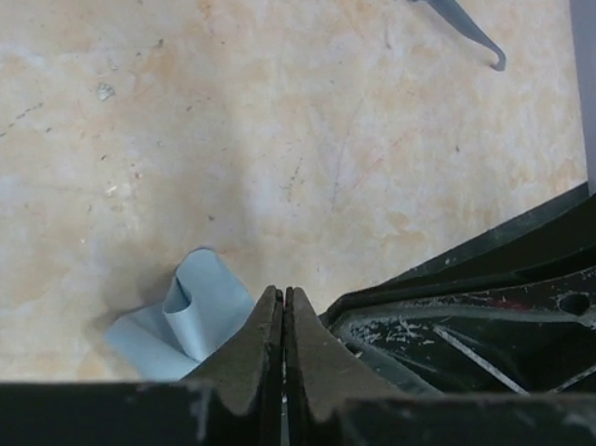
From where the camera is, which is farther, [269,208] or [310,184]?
[310,184]

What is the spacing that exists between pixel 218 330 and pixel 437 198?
0.814 feet

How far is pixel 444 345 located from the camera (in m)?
0.180

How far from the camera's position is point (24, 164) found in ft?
0.742

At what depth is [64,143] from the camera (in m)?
0.238

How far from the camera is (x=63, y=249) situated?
9.31 inches

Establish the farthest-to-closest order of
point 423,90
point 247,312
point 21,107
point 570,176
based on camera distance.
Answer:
point 570,176 > point 423,90 > point 247,312 > point 21,107

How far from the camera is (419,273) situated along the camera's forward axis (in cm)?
41.7

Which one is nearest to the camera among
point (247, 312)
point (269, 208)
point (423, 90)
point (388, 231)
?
point (247, 312)

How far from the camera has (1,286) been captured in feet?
0.718

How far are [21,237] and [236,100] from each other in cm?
14.5

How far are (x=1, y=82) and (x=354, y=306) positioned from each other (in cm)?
18.8

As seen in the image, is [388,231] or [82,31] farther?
[388,231]

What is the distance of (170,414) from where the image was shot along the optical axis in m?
0.032

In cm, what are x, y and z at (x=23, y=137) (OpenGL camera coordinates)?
(-12.9, 4.0, -22.6)

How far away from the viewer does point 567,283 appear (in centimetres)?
16.4

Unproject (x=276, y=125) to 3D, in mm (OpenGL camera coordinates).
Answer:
(-14, 63, -322)

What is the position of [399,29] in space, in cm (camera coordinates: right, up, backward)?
(8.2, 15.7, -40.2)

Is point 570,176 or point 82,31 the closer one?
point 82,31

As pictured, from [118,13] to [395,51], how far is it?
226mm

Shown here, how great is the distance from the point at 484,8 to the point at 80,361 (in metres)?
0.471

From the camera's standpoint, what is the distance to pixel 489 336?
0.179m

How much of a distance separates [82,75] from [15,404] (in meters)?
0.245
